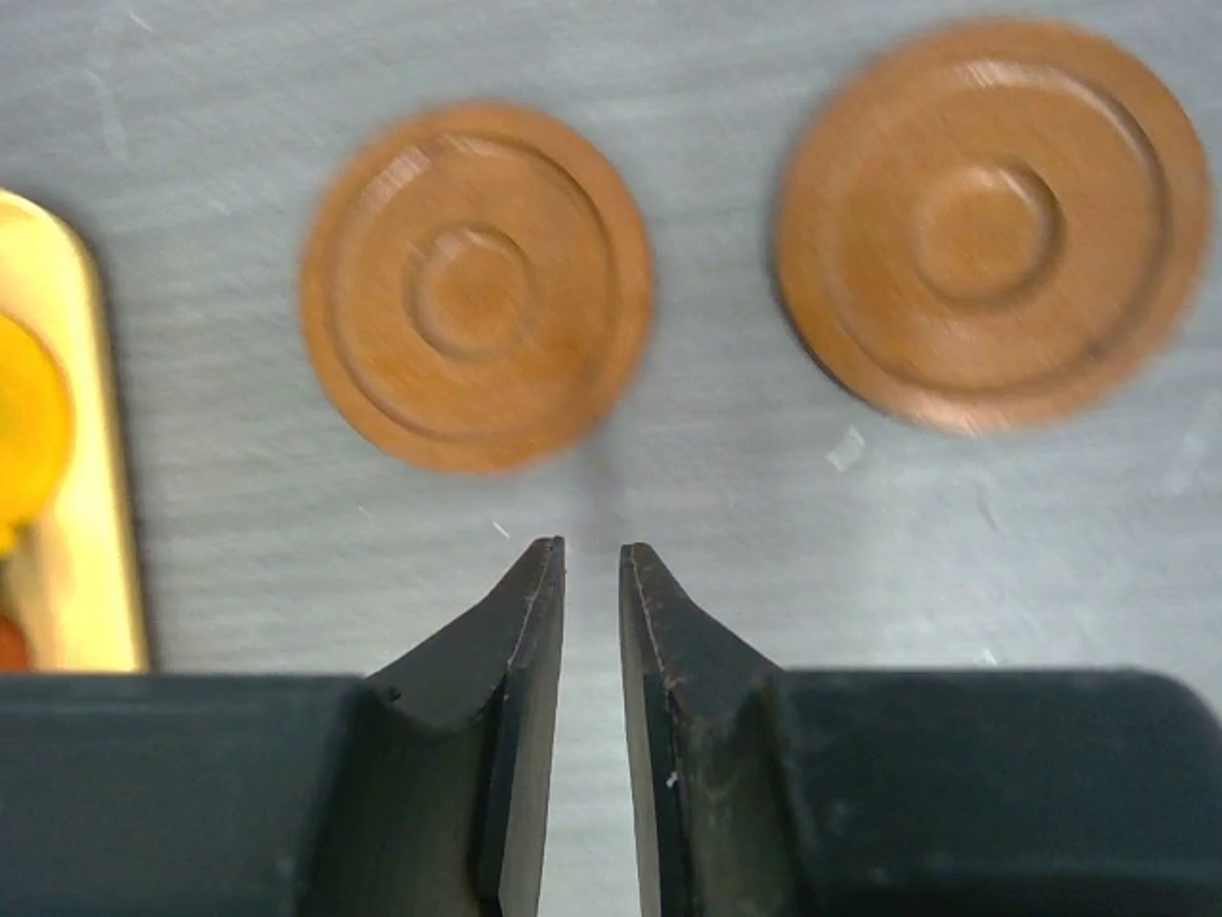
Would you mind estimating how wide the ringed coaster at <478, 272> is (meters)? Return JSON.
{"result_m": 0.108}
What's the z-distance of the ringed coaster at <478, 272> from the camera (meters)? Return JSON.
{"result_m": 0.224}
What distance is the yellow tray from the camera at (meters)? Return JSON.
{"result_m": 0.256}
